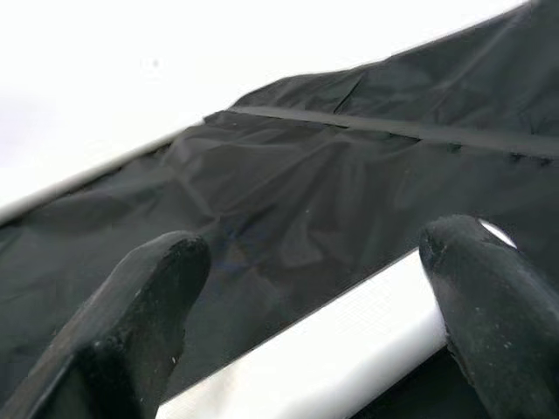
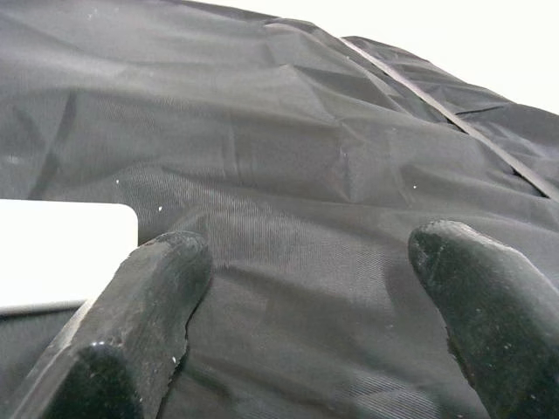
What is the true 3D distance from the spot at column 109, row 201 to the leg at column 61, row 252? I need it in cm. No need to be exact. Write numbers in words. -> Three centimetres
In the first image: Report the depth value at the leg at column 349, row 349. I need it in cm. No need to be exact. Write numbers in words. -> Eleven centimetres
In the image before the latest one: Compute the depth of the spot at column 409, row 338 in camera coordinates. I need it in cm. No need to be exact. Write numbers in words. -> Ten centimetres
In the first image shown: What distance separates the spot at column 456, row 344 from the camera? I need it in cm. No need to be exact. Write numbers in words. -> Eight centimetres
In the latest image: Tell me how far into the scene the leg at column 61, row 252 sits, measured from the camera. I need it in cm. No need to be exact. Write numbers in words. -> Nine centimetres
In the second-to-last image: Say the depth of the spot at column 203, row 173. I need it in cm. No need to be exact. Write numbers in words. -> Twenty-eight centimetres
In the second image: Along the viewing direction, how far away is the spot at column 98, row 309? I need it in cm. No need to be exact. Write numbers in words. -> Six centimetres
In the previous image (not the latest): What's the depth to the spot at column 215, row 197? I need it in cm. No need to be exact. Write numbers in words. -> Twenty-four centimetres
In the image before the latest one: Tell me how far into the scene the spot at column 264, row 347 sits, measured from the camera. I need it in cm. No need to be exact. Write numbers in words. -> Twelve centimetres
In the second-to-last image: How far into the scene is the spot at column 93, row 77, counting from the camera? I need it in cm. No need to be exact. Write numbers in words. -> Fifty-one centimetres
